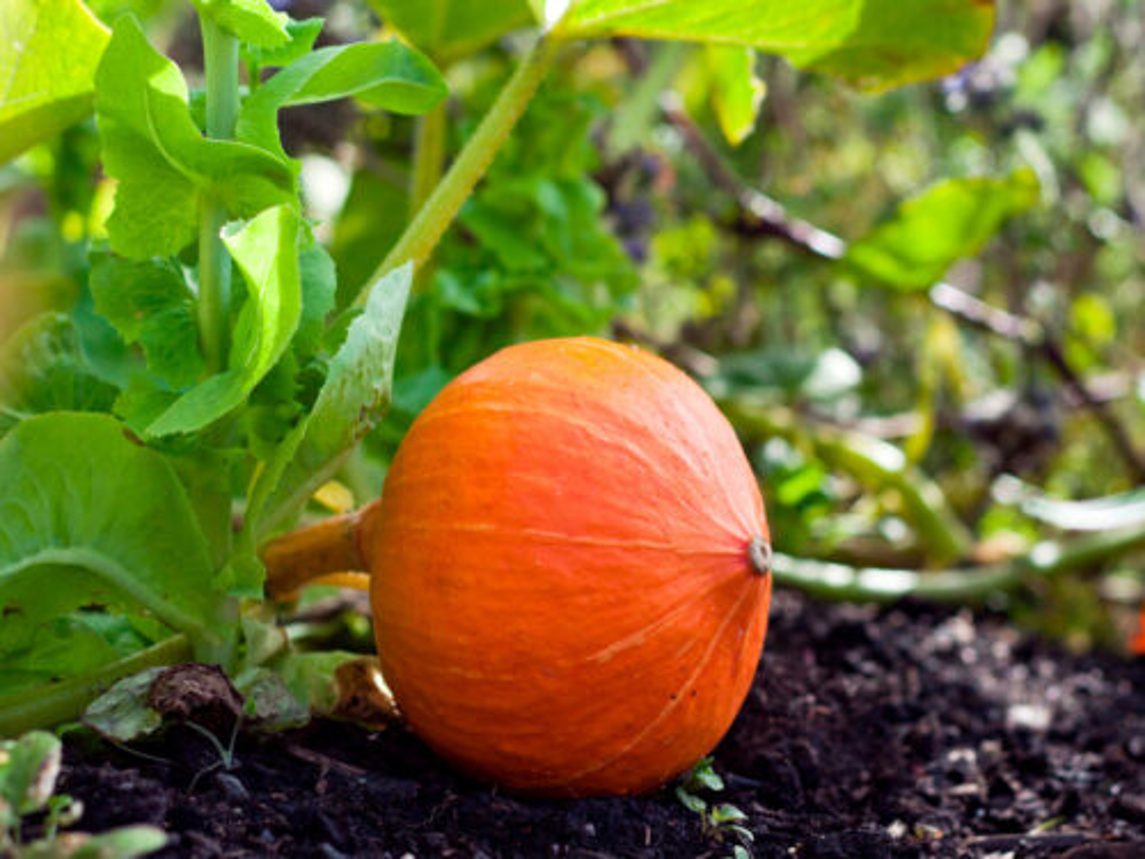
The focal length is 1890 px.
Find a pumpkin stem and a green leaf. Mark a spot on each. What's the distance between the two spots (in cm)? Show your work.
Pumpkin stem: at (314, 553), depth ≈ 82.7 cm
Green leaf: at (335, 408), depth ≈ 72.3 cm
Gap in the image plane ≈ 6.6 cm
Depth gap = 82.7 − 72.3 = 10.4 cm
Straight-line distance = √(gap in the image plane² + depth gap²) = √(6.6² + 10.4²) = 12.3 cm
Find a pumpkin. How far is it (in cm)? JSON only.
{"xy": [569, 571], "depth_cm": 71.9}
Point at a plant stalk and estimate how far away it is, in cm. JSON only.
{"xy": [211, 209], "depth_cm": 74.6}
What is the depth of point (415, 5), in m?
1.008
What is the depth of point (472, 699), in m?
0.734
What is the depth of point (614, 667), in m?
0.723
